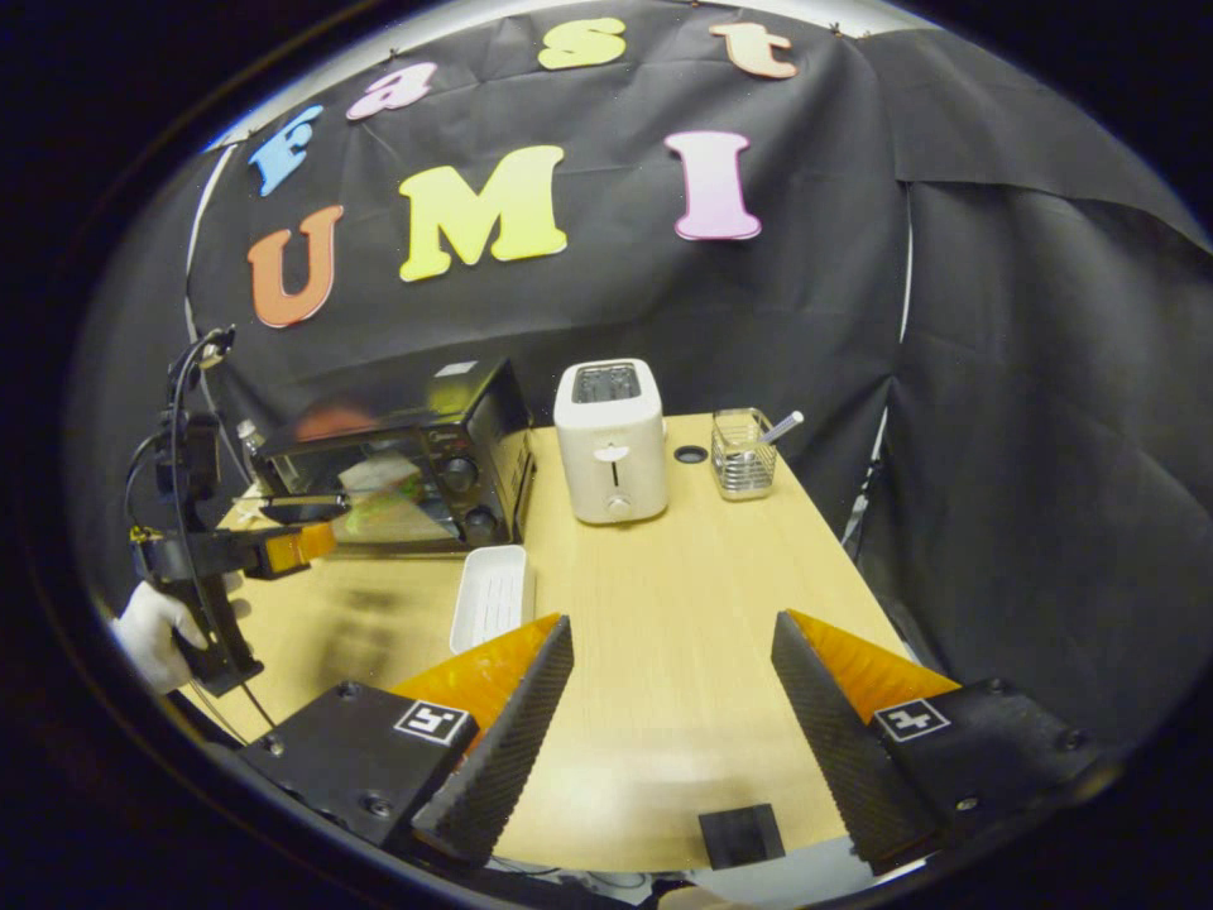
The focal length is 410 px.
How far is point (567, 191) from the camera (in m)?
0.565
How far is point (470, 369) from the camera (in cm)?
47.0
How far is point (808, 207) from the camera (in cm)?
59.1
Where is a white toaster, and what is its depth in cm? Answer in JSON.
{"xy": [609, 406], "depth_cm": 43.2}
